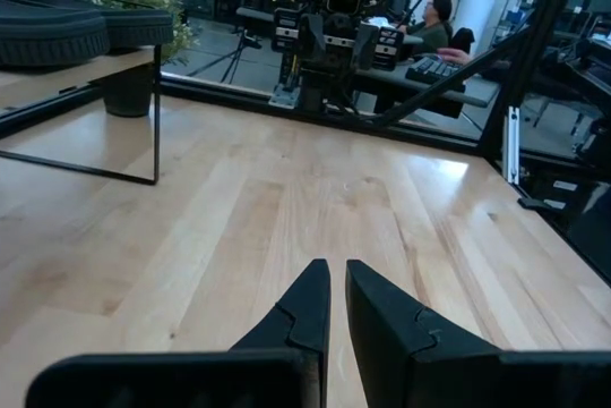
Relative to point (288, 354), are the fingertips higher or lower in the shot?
higher

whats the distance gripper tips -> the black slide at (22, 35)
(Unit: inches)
around 8.8 in

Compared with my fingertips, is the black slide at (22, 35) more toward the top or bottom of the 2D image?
top

